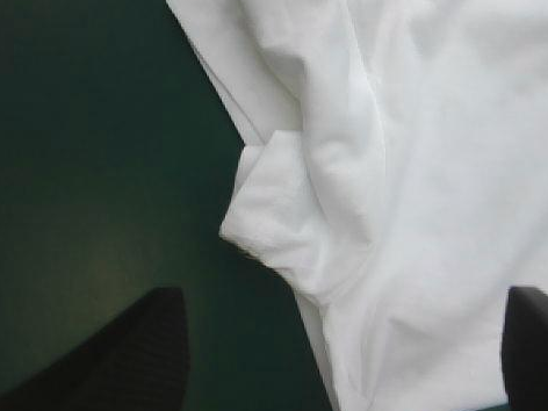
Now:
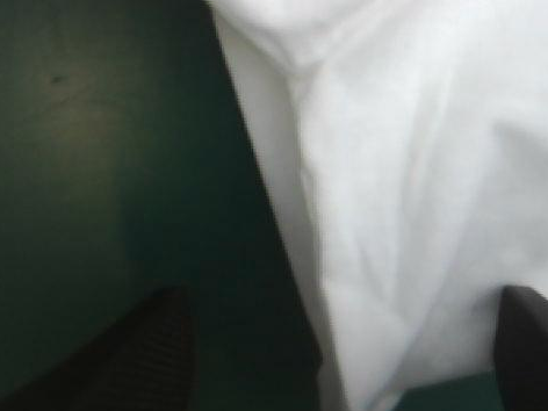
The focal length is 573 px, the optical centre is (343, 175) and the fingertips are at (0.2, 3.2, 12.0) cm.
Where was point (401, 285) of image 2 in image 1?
[362, 384]
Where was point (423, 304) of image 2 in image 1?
[371, 392]
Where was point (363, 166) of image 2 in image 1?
[346, 339]
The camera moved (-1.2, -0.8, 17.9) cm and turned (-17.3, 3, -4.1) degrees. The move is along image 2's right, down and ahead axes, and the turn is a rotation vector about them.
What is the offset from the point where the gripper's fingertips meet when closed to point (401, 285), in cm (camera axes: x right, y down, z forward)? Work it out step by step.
Match in image 1: (362, 384)
Lens distortion: small
With the camera's turn undone = (362, 384) rotated by (17.3, -3, 4.1) degrees = (323, 202)
Disparity in y = 202 - 285 = -83 px
Pixels from centre = 202 - 175 = 27 px
Depth = (focal length * move down - pixels from centre * move ahead) / disparity = (573 * (-0.8) - 27 * 17.9) / (-83) = (-458.4 - 483.3) / (-83) = -941.7 / (-83) = 11.3 cm
Right of the camera = (x - centre x) * depth / focal length = (401 - 343) * 11.3 / 573 = 1.1 cm
Down from the camera = (y - centre y) * depth / focal length = (285 - 175) * 11.3 / 573 = 2.2 cm
From the fingertips = (right, down, depth) - fingertips = (1.1, 2.2, 11.3) - (0.2, 3.2, 12.0) = (0.9, -1.0, -0.7) cm
Between the fingers? maybe
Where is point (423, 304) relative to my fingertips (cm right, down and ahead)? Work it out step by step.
Match in image 1: (371, 392)
Lens distortion: small
With the camera's turn undone = (371, 392) rotated by (17.3, -3, 4.1) degrees = (331, 210)
Disparity in y = 210 - 304 = -94 px
Pixels from centre = 210 - 175 = 35 px
Depth = (focal length * move down - pixels from centre * move ahead) / disparity = (573 * (-0.8) - 35 * 17.9) / (-94) = (-458.4 - 626.5) / (-94) = -1084.9 / (-94) = 11.5 cm
Right of the camera = (x - centre x) * depth / focal length = (423 - 343) * 11.5 / 573 = 1.6 cm
Down from the camera = (y - centre y) * depth / focal length = (304 - 175) * 11.5 / 573 = 2.6 cm
From the fingertips = (right, down, depth) - fingertips = (1.6, 2.6, 11.5) - (0.2, 3.2, 12.0) = (1.4, -0.6, -0.5) cm
Between the fingers? yes
